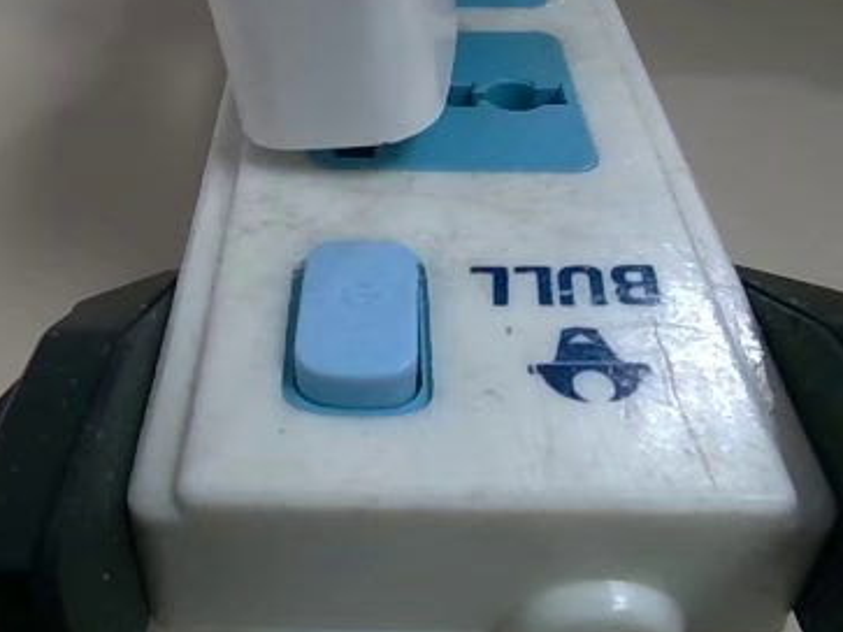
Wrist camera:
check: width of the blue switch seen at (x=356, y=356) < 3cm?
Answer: yes
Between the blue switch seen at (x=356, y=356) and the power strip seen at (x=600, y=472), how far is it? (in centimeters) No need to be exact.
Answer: approximately 2cm
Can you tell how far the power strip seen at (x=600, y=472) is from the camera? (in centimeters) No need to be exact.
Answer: approximately 7cm
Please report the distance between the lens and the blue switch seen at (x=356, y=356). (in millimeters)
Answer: approximately 79mm
